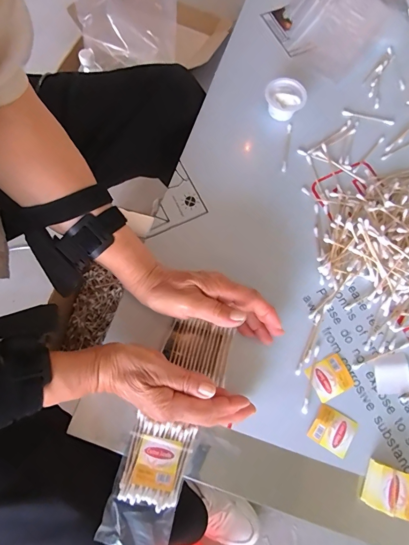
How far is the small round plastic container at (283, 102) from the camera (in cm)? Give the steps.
Edge pixels: (283, 77), (283, 121)
Actual size ≈ 6.1 cm
Size in the image = 121 - 77 = 44 px
Focal length ≈ 340 px
Depth = focal length × actual size / size in the image = 340 × 6.1 / 44 = 47.1 cm
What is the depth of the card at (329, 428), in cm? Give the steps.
Edge pixels: (314, 419), (351, 442)
Actual size ≈ 4.6 cm
Size in the image = √((351 - 314)² + (442 - 419)²) = 44 px
Depth = focal length × actual size / size in the image = 340 × 4.6 / 44 = 35.5 cm
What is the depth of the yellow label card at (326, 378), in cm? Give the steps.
Edge pixels: (313, 387), (347, 367)
Actual size ≈ 4.4 cm
Size in the image = √((347 - 313)² + (387 - 367)²) = 39 px
Depth = focal length × actual size / size in the image = 340 × 4.4 / 39 = 38.4 cm
